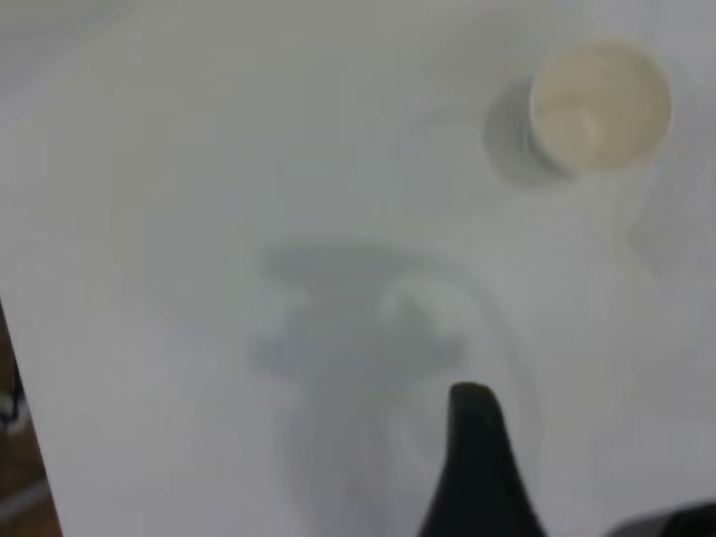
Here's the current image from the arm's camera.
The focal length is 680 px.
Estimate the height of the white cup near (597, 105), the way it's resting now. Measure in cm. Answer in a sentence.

The white cup near (597, 105) rises 7.0 cm from the tabletop.

